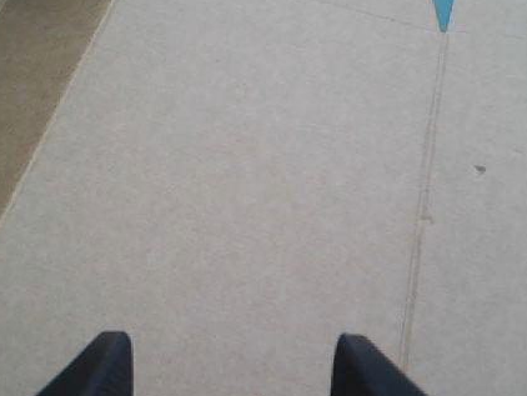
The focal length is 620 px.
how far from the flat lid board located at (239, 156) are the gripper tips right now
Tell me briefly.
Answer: The distance separating the flat lid board located at (239, 156) from the fingertips is 0.20 m.
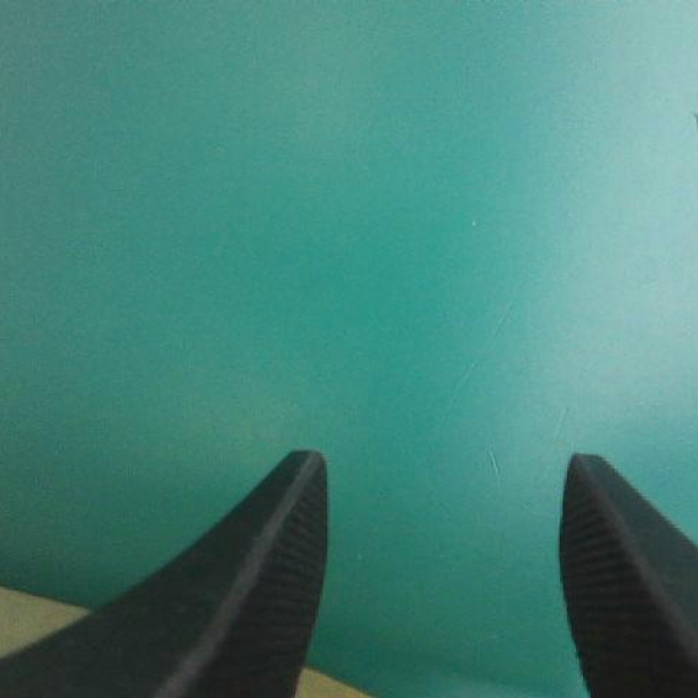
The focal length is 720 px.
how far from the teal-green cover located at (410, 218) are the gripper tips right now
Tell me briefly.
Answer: The distance separating the teal-green cover located at (410, 218) from the fingertips is 0.21 m.
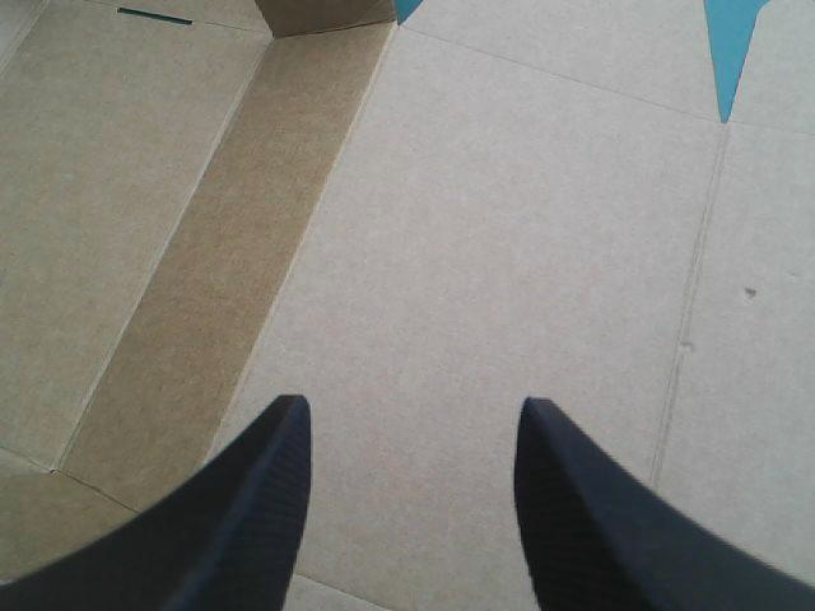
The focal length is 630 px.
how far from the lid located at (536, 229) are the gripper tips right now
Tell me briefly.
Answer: The distance separating the lid located at (536, 229) from the fingertips is 0.22 m.
